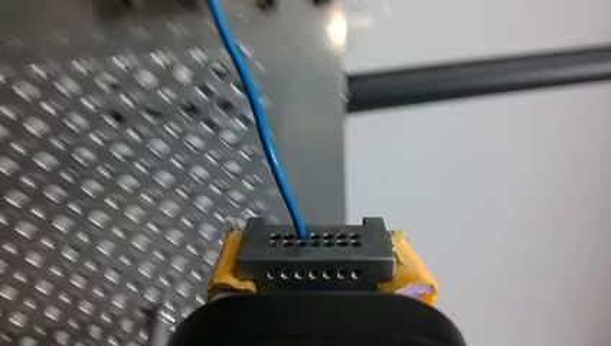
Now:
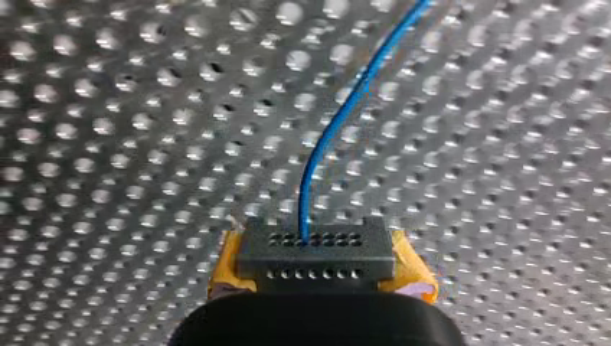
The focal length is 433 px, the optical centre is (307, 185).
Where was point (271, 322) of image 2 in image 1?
on the gripper
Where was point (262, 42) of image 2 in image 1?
out of view
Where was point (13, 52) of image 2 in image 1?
out of view
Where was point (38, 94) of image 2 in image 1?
out of view
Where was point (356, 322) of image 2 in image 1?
on the gripper
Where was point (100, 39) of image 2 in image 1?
out of view
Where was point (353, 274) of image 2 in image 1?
moved
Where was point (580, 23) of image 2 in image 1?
out of view
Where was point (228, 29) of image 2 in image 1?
out of view
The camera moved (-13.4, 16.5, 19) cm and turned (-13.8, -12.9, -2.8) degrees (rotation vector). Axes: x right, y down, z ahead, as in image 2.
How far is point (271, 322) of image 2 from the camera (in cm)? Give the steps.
Match in image 1: it moves with the camera, so can't triangulate
Depth ≈ 7.8 cm
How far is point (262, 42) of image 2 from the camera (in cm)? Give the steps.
Match in image 1: out of view, so can't triangulate
Depth ≈ 19.1 cm
